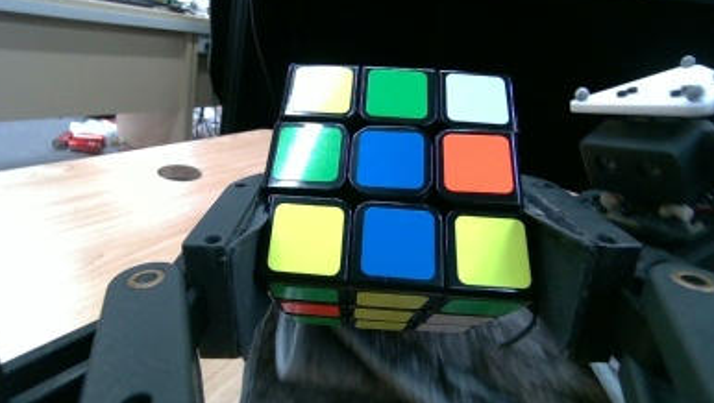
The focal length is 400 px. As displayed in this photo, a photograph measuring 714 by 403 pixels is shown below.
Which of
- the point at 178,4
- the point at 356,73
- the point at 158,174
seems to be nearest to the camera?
the point at 356,73

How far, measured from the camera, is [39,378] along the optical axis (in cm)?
6.1

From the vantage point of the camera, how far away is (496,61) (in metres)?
1.102

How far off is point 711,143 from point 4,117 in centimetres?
172.3

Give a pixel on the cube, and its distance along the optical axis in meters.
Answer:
(400,200), 0.090 meters

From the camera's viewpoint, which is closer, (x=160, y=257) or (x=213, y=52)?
(x=160, y=257)

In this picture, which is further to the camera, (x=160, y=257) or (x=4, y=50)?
(x=4, y=50)

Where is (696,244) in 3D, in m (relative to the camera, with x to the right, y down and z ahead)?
(0.131, 0.017, 0.158)

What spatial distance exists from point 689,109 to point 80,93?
69.43 inches

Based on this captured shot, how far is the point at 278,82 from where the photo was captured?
4.820 ft

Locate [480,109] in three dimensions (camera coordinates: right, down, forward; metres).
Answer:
(0.029, -0.022, 0.096)

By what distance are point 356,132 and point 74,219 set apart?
34.3 centimetres

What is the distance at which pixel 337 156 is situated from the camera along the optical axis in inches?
3.66

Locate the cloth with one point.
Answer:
(418, 370)

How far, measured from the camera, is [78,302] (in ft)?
0.840

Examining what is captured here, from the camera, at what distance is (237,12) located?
1417mm

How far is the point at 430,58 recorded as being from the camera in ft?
3.882

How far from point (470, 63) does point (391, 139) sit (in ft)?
3.765

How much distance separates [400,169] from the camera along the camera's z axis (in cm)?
9.1
